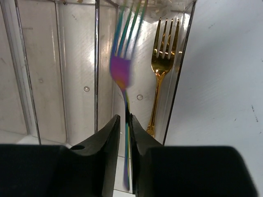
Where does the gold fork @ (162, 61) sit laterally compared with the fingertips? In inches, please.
right: 1.7

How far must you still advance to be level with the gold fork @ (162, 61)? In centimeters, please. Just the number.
7.9

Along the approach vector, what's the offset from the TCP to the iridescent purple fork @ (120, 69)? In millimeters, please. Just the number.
84

